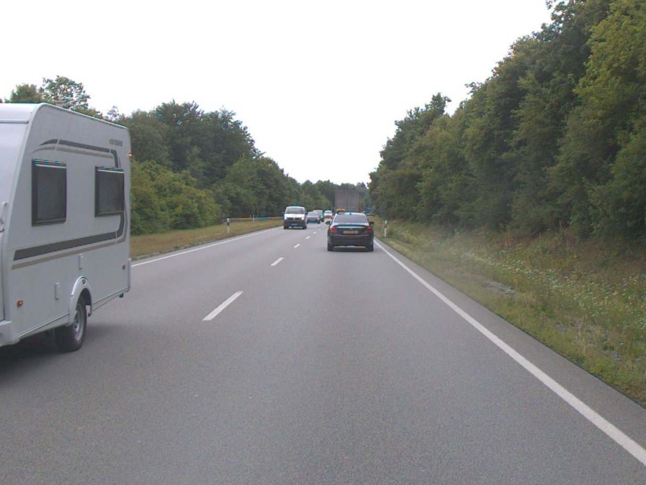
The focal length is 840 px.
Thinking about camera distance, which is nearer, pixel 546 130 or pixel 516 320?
pixel 516 320

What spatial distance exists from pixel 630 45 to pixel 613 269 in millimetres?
5777

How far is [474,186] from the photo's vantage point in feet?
146

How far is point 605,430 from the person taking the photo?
5954mm

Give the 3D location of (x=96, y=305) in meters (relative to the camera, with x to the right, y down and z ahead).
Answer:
(-2.59, 0.68, 9.83)

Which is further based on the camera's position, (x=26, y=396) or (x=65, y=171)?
(x=65, y=171)

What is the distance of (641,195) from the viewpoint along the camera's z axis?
1901cm

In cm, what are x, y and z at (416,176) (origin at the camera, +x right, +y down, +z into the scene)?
(766, -511, 6858)

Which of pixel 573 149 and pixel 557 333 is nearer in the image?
pixel 557 333

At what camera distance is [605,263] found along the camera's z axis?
69.5 ft

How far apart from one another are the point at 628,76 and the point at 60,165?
57.5 feet

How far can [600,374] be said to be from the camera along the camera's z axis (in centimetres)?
808

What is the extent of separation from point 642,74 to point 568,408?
15970mm

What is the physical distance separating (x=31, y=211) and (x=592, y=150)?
16594 mm

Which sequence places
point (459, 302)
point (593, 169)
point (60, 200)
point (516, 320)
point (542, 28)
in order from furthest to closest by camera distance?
1. point (542, 28)
2. point (593, 169)
3. point (459, 302)
4. point (516, 320)
5. point (60, 200)

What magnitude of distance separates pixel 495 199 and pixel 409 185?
1304 inches

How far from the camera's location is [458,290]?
16.9m

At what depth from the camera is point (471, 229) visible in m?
44.0

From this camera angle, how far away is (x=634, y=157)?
1904 centimetres

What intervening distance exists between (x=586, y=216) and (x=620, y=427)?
2010 centimetres

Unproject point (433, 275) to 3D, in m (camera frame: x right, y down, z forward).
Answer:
(2.75, 0.78, 20.84)

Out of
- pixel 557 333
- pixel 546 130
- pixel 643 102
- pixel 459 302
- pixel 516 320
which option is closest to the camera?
pixel 557 333

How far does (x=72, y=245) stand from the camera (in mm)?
9036
